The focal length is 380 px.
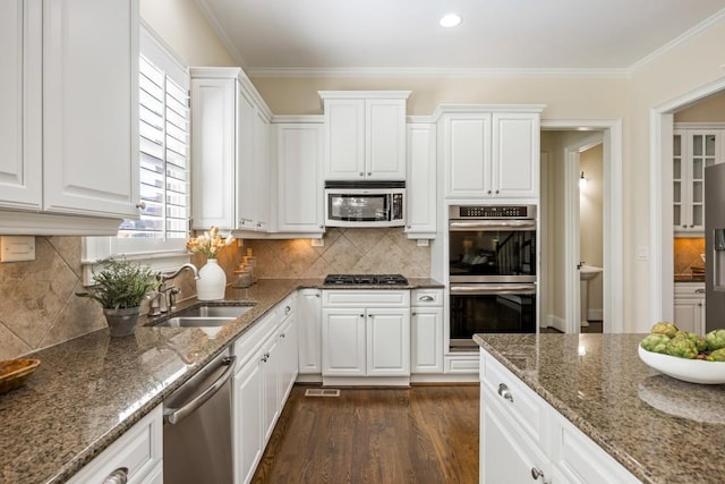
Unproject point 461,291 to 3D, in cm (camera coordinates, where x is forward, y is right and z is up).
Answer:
(331, 86, -43)

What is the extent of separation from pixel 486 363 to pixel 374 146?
2.35m

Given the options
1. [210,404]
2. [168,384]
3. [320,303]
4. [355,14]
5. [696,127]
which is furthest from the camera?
[696,127]

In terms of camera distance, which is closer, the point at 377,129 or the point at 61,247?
the point at 61,247

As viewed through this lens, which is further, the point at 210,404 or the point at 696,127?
the point at 696,127

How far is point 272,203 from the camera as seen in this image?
3.56 metres

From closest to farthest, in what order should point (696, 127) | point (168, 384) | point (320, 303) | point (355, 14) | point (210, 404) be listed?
1. point (168, 384)
2. point (210, 404)
3. point (355, 14)
4. point (320, 303)
5. point (696, 127)

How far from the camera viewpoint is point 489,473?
4.92 feet

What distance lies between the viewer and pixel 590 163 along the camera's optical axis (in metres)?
6.18

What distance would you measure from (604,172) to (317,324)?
331cm

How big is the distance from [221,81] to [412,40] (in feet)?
5.32

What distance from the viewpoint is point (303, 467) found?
2203 millimetres

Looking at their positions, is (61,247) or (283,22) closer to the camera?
(61,247)

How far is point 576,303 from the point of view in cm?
480

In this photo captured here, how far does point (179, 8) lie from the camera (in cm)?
239

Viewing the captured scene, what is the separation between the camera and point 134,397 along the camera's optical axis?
990 mm

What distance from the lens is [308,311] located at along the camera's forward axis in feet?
11.0

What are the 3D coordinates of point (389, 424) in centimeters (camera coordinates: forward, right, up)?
(271, 19, -129)

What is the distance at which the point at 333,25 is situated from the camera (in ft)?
9.68

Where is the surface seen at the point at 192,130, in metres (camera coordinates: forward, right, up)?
(2.51, -1.12, 0.73)

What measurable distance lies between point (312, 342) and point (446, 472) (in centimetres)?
154

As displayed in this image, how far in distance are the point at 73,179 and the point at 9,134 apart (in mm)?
214

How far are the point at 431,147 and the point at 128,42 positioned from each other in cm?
268
